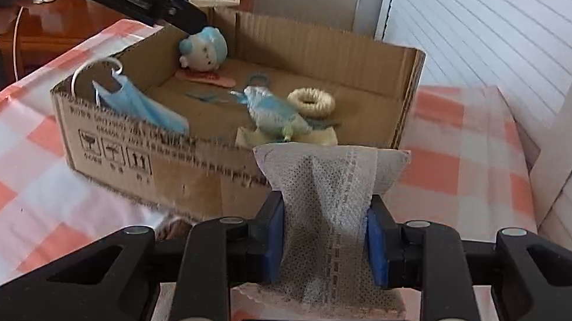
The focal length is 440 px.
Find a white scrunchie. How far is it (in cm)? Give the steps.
Location: (313, 101)
Edge pixels: (287, 97), (335, 109)
Size in the image = √((335 - 287)² + (109 - 97)²) = 49 px
True size ≈ 4.7 cm
Distance = focal length · true size / size in the image = 440 · 4.7 / 49 = 42.2 cm
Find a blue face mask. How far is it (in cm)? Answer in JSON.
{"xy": [136, 105], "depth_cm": 28.5}
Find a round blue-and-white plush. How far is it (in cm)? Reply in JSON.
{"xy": [204, 51], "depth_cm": 44.5}
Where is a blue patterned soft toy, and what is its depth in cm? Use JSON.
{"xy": [273, 117], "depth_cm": 35.9}
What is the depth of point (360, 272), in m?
0.12
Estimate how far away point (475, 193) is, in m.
0.37
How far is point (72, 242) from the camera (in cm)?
26.4
